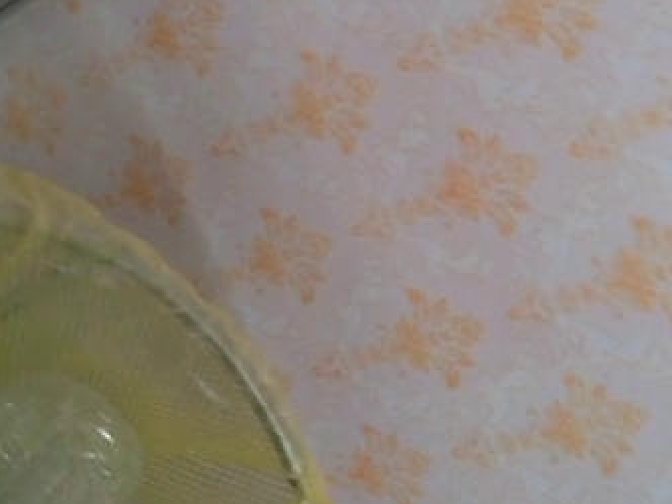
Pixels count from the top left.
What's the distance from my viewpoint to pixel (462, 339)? 44.3 cm
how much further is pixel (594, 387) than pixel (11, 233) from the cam 21.3 cm
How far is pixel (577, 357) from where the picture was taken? 42.4 cm
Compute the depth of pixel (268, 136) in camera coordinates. 44.4 cm
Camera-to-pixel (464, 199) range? 41.9 cm
